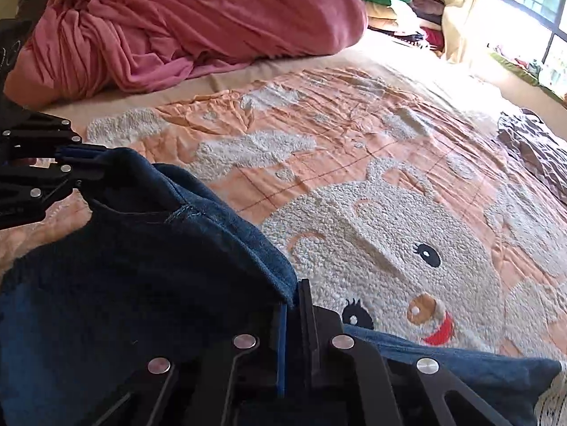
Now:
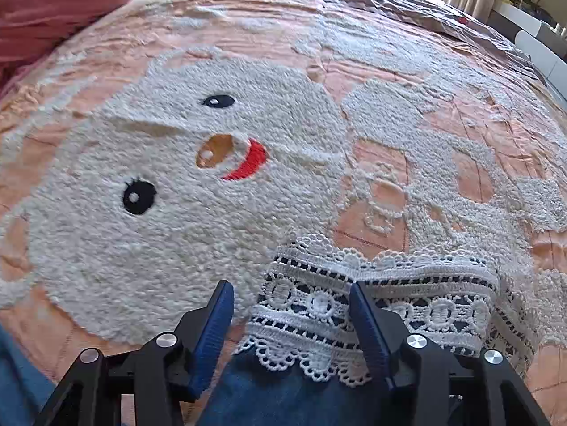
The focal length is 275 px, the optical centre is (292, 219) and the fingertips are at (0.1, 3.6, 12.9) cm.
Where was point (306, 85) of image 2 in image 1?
[489, 270]
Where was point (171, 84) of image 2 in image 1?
[392, 207]
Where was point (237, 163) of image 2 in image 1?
[433, 330]
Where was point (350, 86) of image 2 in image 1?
[514, 281]
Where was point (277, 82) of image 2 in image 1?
[471, 257]
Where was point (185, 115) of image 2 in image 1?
[404, 257]
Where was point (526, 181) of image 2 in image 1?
out of view
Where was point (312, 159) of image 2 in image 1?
[477, 348]
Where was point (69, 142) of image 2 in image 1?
[289, 212]
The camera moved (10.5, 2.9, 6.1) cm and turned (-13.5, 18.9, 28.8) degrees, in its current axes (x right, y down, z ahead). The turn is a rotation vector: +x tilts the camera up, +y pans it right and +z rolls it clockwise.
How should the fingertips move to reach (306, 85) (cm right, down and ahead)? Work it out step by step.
Same point in image 1: (489, 270)
Lens distortion: too large to triangulate
Depth by eye ≈ 24.3 cm
Right of the camera ≈ 1.4 cm
Down from the camera ≈ -12.9 cm
Offset = (right, down, depth) − fingertips = (1.4, -12.9, 24.3) − (0.1, 3.6, 12.9) = (1.3, -16.5, 11.4) cm
Would closing now pinch that exact spot? no
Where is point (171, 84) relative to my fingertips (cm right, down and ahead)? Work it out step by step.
Same point in image 1: (392, 207)
Lens distortion: too large to triangulate
Depth by eye ≈ 23.9 cm
Right of the camera ≈ -12.5 cm
Down from the camera ≈ -13.9 cm
Offset = (right, down, depth) − fingertips = (-12.5, -13.9, 23.9) − (0.1, 3.6, 12.9) = (-12.6, -17.5, 11.0) cm
Would closing now pinch that exact spot? no
